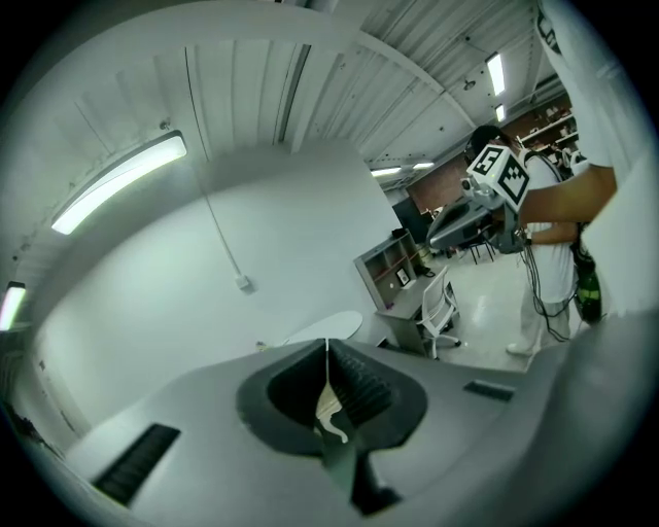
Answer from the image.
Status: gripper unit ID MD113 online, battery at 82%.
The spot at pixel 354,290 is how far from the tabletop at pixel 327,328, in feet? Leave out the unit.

1.9

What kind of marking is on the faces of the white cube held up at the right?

The cube's faces carry black-and-white square patterns, like printed fiducial markers.

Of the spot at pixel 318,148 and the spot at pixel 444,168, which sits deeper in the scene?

spot at pixel 444,168

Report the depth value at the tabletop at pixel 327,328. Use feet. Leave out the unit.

3.3

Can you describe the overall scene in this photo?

This is a wide fisheye view of an indoor workspace with a white wall, a ribbed white ceiling and bright light fixtures. A dark gripper is in the foreground at the bottom, and a desk with shelves and a chair stands farther back. On the right, people are standing, and a device with a patterned cube is being held up.

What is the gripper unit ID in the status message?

The gripper unit ID is MD113.

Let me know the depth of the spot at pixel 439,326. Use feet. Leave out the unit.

3.8

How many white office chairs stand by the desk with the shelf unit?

There is one white office chair by the desk.

